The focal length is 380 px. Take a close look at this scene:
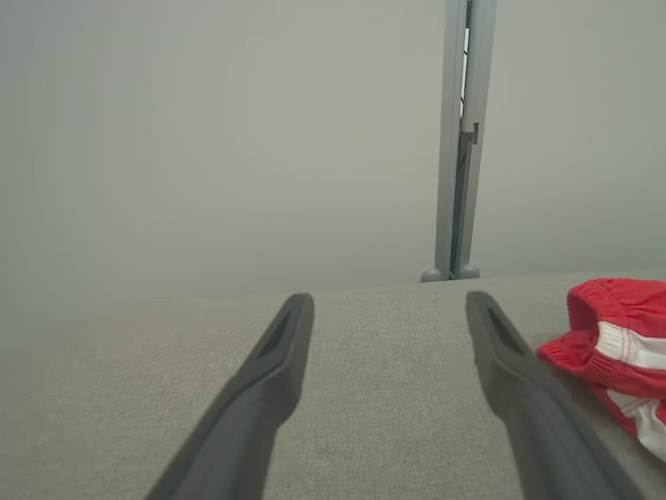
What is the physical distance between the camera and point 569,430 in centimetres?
5.6

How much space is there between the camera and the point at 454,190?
66.5 cm

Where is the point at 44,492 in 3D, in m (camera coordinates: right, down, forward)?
(-0.167, 0.141, 0.233)

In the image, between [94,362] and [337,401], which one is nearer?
[337,401]

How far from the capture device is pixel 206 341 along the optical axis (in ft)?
1.190

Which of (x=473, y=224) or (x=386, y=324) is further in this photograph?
(x=473, y=224)

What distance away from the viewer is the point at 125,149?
663mm

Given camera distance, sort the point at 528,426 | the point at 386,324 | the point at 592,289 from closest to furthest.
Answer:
the point at 528,426, the point at 592,289, the point at 386,324

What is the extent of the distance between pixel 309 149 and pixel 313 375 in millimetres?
438

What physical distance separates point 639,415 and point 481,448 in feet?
0.318

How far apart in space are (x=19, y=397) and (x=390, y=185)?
53.2 cm

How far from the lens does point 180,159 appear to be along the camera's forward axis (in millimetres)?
664

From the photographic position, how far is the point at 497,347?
78 millimetres

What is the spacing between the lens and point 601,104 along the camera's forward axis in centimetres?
58.5

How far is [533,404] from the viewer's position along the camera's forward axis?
0.206ft

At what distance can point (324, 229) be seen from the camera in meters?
0.701

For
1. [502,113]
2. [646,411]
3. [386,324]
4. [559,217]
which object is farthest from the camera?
[559,217]

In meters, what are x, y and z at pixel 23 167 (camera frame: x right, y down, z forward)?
(-0.489, -0.129, 0.684)

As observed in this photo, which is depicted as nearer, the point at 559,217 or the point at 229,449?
the point at 229,449

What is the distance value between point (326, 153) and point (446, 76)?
224 millimetres

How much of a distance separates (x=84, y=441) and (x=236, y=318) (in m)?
0.159

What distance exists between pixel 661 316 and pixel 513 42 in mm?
522

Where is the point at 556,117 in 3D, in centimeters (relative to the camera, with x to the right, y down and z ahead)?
(37.0, -22.3, 60.2)
